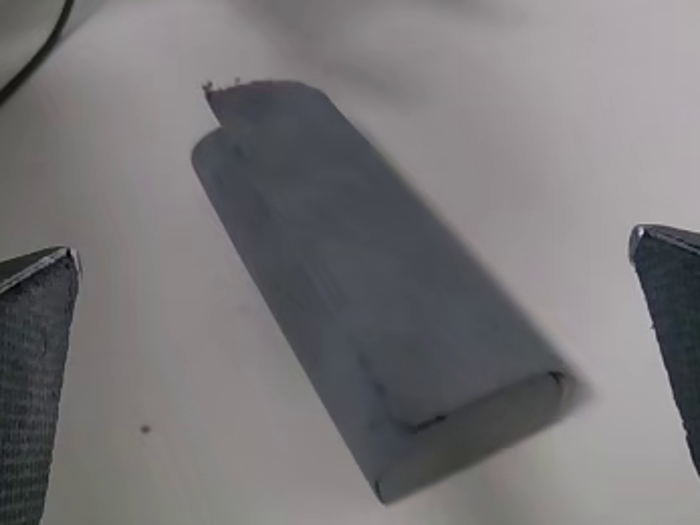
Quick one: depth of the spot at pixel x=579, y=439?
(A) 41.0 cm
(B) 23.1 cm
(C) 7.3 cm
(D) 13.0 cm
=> (B) 23.1 cm
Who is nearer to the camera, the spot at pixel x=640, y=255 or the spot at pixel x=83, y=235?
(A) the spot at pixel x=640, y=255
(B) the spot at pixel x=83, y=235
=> (A) the spot at pixel x=640, y=255
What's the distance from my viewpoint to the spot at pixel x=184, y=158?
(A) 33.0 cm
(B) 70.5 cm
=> (A) 33.0 cm
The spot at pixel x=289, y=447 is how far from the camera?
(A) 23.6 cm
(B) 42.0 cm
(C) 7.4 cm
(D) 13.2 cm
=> (A) 23.6 cm
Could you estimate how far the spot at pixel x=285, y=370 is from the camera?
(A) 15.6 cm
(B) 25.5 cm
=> (B) 25.5 cm
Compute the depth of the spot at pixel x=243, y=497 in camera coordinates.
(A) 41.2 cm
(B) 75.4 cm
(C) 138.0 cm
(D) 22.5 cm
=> (D) 22.5 cm
